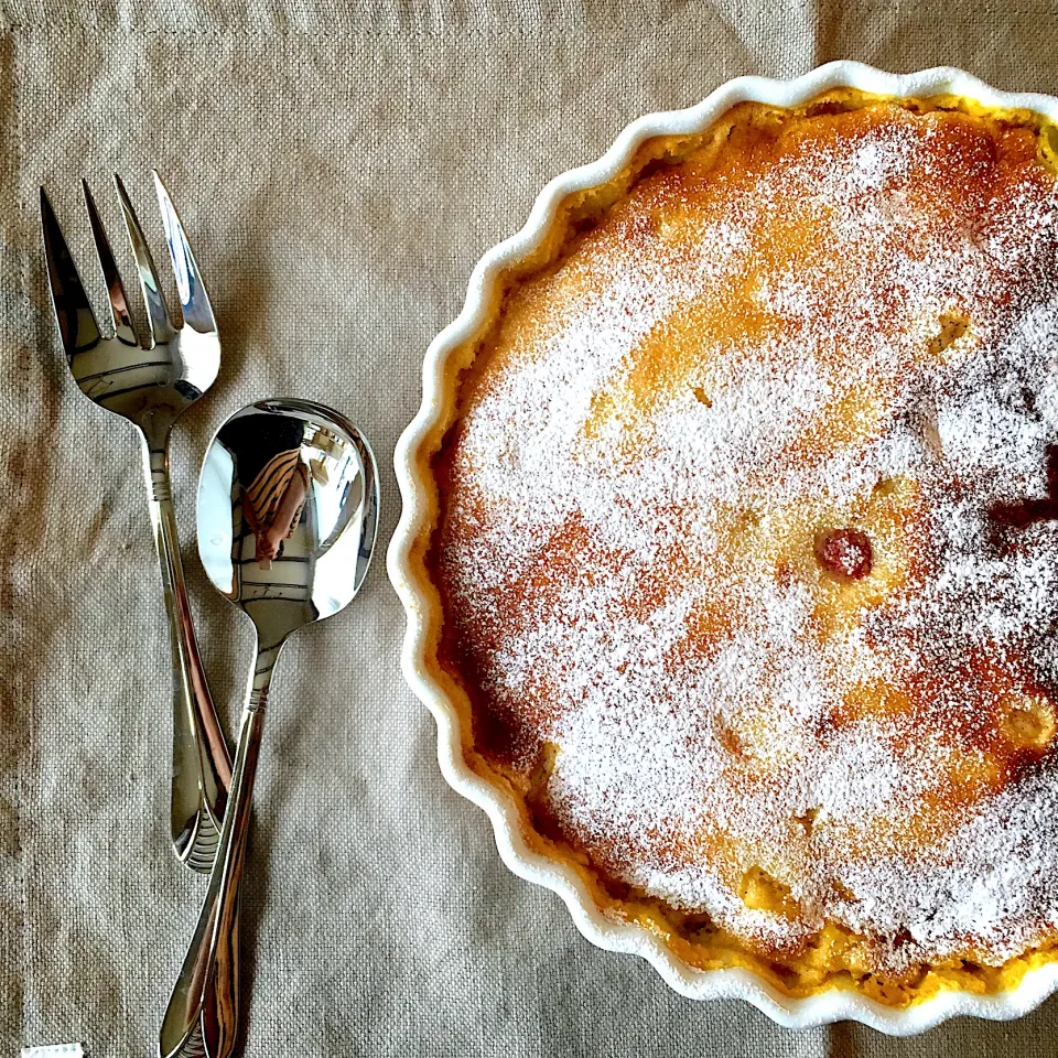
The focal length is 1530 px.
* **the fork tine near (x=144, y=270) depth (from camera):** 47.0 cm
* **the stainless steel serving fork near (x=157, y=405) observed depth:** 46.8 cm
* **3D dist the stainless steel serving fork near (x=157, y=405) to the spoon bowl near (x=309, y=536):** 6.4 cm
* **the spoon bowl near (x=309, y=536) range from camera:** 45.6 cm
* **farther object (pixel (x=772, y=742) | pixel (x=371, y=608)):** Pixel (x=371, y=608)
